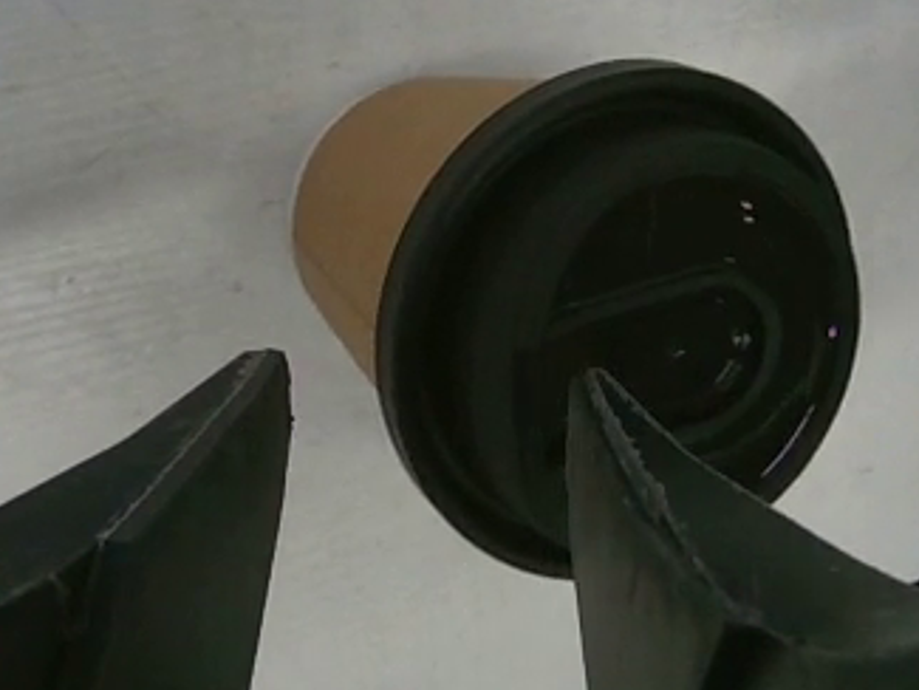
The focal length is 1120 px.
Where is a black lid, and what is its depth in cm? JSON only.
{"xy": [640, 224], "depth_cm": 16.7}
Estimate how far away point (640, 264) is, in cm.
17.0
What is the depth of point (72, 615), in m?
0.07
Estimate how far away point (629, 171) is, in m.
0.17
